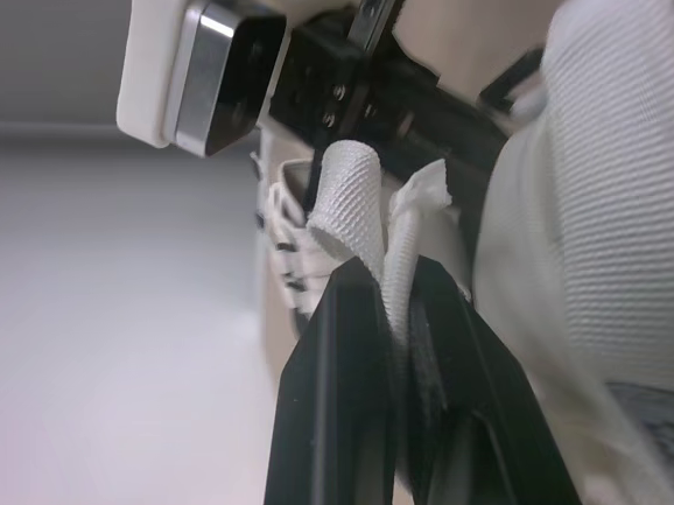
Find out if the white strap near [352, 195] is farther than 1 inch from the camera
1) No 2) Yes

2) Yes

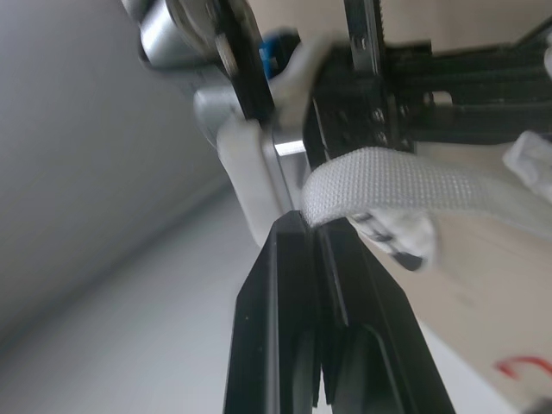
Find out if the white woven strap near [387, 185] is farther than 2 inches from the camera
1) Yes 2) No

1) Yes

